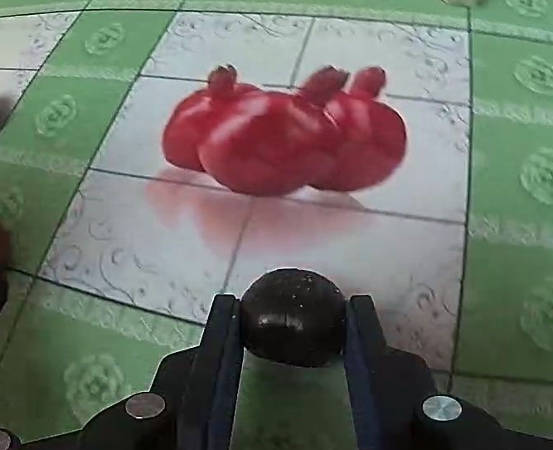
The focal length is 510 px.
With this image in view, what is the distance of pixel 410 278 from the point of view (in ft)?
0.464

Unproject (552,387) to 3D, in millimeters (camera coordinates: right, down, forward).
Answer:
(73, 45, 118)

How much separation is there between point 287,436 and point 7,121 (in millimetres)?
177

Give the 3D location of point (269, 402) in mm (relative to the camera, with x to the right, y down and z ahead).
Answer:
(-2, 47, 130)

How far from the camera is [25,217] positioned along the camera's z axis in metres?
0.173

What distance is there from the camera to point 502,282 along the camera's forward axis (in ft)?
0.444

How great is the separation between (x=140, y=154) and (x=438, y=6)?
0.462 feet

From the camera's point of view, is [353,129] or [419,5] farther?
[419,5]

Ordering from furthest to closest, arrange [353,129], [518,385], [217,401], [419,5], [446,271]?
[419,5] > [353,129] > [446,271] > [518,385] > [217,401]

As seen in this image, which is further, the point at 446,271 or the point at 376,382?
the point at 446,271

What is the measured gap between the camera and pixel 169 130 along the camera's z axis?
184 mm

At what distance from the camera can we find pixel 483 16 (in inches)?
7.63

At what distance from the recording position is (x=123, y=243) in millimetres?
162

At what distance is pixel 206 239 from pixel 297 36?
0.322ft

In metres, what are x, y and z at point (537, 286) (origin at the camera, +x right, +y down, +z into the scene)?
(0.075, 0.019, 0.133)

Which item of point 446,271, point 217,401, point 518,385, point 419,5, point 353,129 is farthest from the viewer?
point 419,5

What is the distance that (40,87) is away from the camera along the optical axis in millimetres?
211

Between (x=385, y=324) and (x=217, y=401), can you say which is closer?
(x=217, y=401)

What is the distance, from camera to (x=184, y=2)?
22.8cm

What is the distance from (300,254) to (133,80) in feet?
0.361

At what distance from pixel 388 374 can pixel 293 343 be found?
0.029 metres

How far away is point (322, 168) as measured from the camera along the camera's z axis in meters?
0.165

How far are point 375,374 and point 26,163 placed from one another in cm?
16.2
